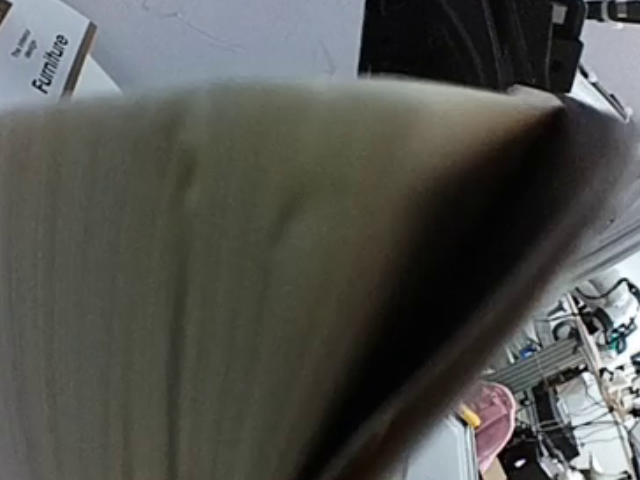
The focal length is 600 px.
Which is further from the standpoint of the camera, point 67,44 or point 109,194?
point 67,44

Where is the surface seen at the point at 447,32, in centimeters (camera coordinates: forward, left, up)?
(22.3, -5.1, 8.1)

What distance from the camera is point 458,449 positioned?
100.4cm

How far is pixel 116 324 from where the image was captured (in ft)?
0.175

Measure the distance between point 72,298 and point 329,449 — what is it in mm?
29

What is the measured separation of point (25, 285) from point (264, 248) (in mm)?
24

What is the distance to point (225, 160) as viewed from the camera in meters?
0.051

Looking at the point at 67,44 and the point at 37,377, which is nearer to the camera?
the point at 37,377

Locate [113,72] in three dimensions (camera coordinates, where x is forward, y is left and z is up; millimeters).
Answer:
(721, 266, 215)

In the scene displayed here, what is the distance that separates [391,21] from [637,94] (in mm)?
582

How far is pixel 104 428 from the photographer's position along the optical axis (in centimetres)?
5.5

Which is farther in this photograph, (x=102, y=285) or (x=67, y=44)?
(x=67, y=44)

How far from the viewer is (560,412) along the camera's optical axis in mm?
3620

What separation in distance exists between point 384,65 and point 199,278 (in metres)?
0.227

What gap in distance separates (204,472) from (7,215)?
0.032 meters

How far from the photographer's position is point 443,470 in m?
0.918

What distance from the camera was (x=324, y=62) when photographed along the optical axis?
70.3cm

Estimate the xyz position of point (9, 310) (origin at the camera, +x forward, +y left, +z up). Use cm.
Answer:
(5.4, 3.1, -0.7)

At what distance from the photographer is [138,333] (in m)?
0.053

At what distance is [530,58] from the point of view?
0.216 metres
